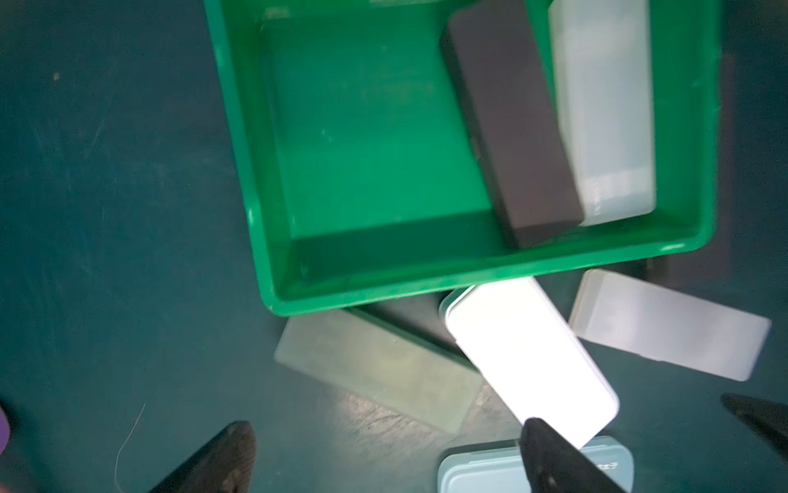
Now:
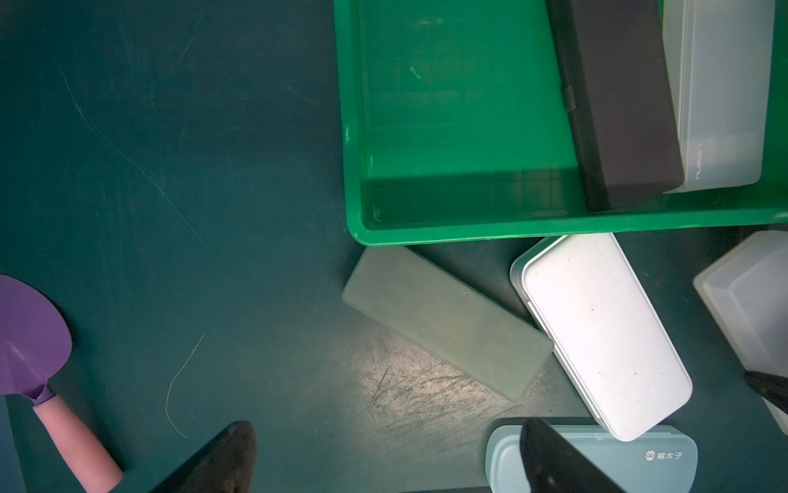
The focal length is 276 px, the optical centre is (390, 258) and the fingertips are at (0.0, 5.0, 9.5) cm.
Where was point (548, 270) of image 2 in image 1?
[470, 309]
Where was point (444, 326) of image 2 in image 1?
[378, 373]
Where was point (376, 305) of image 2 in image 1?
[310, 361]
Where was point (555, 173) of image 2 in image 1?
[470, 216]
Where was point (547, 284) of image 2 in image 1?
[471, 323]
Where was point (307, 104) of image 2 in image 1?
[225, 173]
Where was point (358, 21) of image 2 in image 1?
[264, 92]
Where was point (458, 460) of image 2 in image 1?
[412, 491]
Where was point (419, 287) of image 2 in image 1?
[349, 339]
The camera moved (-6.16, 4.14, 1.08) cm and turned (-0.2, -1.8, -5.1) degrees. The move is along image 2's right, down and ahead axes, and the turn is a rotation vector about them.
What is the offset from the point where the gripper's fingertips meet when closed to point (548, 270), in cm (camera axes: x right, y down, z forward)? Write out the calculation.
Same point in image 1: (470, 309)
Lens distortion: small
Without the rotation = (470, 309) rotated by (0.2, 1.8, 5.1) degrees = (475, 316)
Shift in x = 475 − 548 = -73 px
Pixels from centre = 475 − 390 = 85 px
Depth = (focal length × move right − pixels from centre × move ahead) / shift = (276 × (-6.16) − 85 × 1.08) / (-73) = (-1700.16 − 91.8) / (-73) = -1791.96 / (-73) = 24.5 cm
Right of the camera = (x − centre x) × depth / focal length = (548 − 390) × 24.5 / 276 = 14.0 cm
Down from the camera = (y − centre y) × depth / focal length = (270 − 258) × 24.5 / 276 = 1.1 cm
From the fingertips = (right, down, depth) − fingertips = (14.0, 1.1, 24.5) − (0.0, 5.0, 9.5) = (14.0, -3.9, 15.0) cm
Between the fingers? no
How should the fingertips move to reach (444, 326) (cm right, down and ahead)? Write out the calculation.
Same point in image 1: (378, 373)
Lens distortion: small
Without the rotation = (378, 373) rotated by (0.2, 1.8, 5.1) degrees = (377, 371)
Shift in x = 377 − 444 = -67 px
Pixels from centre = 377 − 390 = -13 px
Depth = (focal length × move right − pixels from centre × move ahead) / shift = (276 × (-6.16) − (-13) × 1.08) / (-67) = (-1700.16 − (-14.04)) / (-67) = -1686.12 / (-67) = 25.2 cm
Right of the camera ≈ 5.0 cm
Down from the camera ≈ 5.8 cm
From the fingertips = (right, down, depth) − fingertips = (5.0, 5.8, 25.2) − (0.0, 5.0, 9.5) = (5.0, 0.8, 15.7) cm
Between the fingers? no
